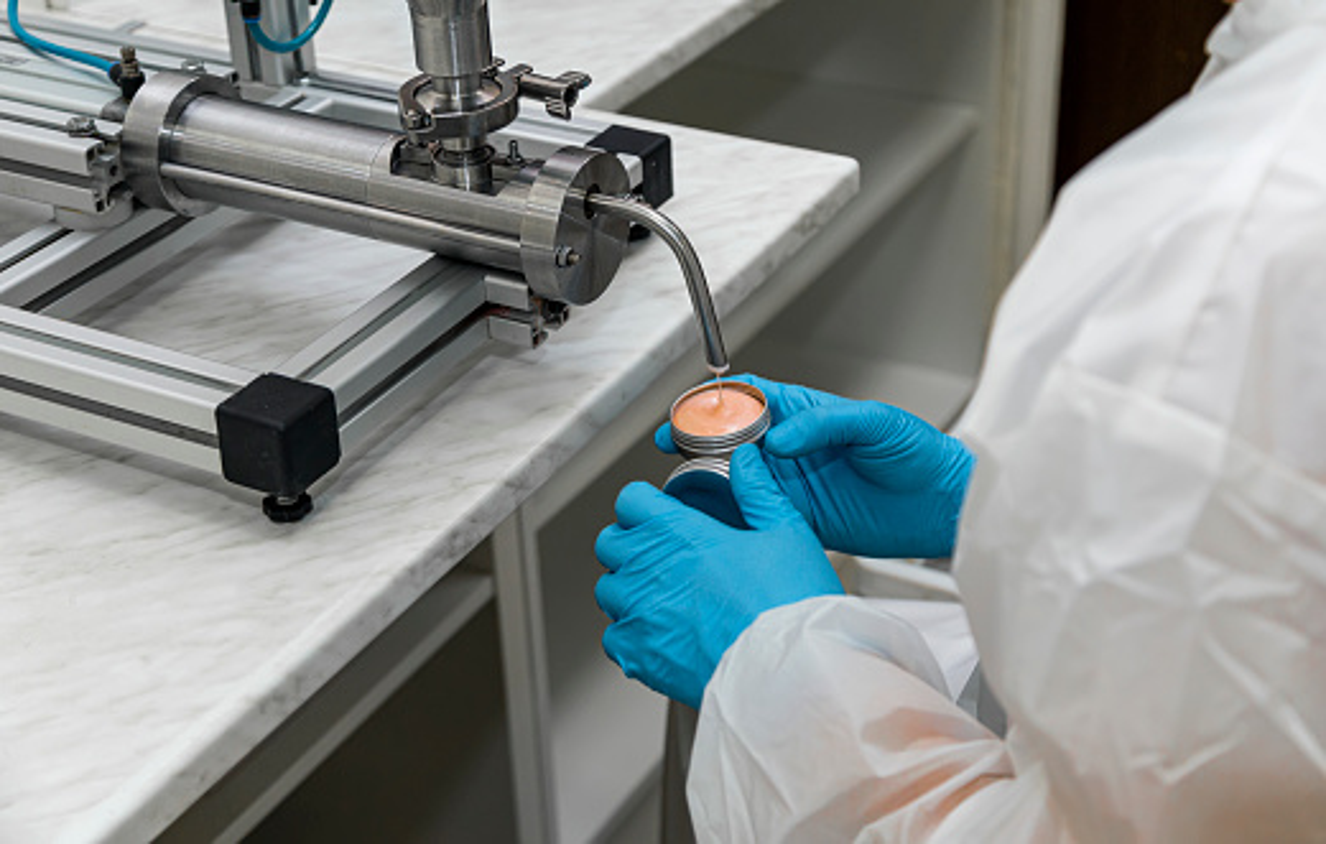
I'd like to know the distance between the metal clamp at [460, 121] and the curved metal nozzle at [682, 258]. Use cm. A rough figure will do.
15

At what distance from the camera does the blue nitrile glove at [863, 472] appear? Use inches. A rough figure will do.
64

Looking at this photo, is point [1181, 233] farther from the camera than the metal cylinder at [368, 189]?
nope

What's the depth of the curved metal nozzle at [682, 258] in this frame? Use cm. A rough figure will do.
148

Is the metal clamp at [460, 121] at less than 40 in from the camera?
nope

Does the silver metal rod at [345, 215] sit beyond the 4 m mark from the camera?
nope

